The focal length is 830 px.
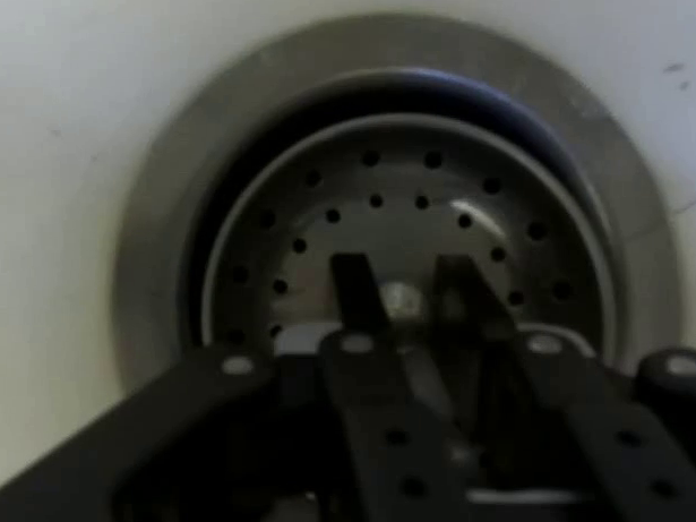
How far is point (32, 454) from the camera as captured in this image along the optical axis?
0.498ft

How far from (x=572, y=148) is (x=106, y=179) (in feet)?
0.298

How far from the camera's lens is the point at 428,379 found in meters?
0.162

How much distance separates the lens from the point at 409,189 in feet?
0.550

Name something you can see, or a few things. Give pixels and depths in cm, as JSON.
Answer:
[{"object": "stopper", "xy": [401, 236], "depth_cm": 16.8}]

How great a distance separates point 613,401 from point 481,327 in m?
0.030

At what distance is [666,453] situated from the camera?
10.1 cm

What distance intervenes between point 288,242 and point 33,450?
0.206 ft

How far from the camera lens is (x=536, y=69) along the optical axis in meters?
0.167

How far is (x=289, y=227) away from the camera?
0.165m

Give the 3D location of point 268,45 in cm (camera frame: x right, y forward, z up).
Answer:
(-1.5, 15.8, 4.2)

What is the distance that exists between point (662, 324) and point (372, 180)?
6.3 cm

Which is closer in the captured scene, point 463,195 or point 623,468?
point 623,468

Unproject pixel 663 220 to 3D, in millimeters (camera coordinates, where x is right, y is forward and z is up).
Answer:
(61, 171, 8)

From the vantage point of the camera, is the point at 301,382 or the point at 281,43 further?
the point at 281,43

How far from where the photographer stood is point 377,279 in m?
0.169

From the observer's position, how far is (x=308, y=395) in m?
0.124
